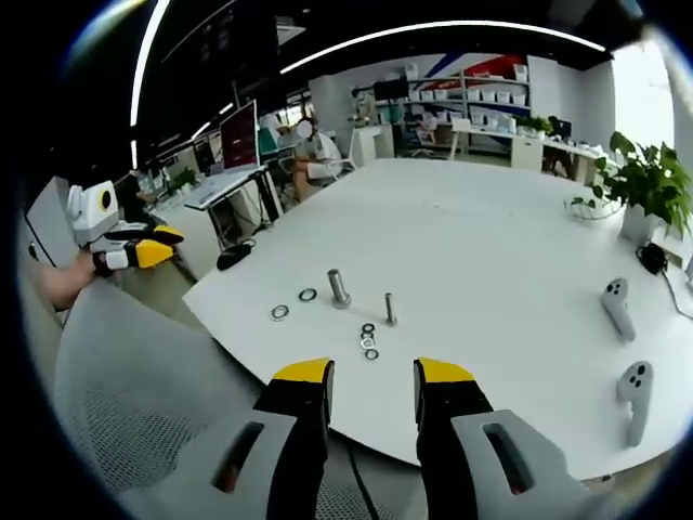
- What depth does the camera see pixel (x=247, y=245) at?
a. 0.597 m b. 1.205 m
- a
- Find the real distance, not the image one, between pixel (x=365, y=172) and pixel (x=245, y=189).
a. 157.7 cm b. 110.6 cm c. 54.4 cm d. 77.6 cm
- a
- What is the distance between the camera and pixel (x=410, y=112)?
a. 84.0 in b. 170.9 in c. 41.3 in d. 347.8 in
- b
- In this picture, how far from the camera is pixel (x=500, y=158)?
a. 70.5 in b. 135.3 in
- b
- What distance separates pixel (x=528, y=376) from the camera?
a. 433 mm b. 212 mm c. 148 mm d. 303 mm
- b
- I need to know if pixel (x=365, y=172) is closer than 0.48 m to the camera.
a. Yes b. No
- b
